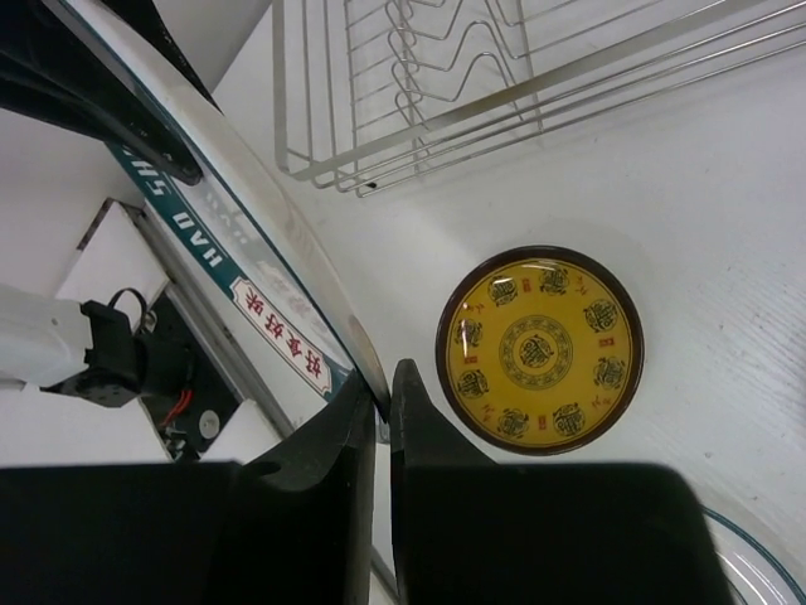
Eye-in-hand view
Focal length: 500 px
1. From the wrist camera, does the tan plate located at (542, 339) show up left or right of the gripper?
right
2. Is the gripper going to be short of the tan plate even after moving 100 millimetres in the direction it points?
yep
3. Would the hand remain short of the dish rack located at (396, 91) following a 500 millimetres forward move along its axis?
nope
